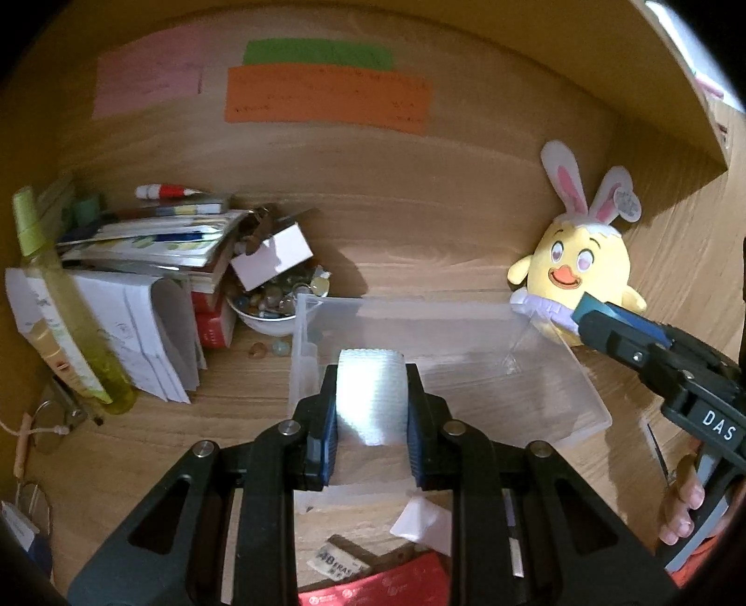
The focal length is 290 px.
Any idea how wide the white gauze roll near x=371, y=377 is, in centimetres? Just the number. 2.4
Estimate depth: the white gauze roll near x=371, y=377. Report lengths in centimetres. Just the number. 9.4
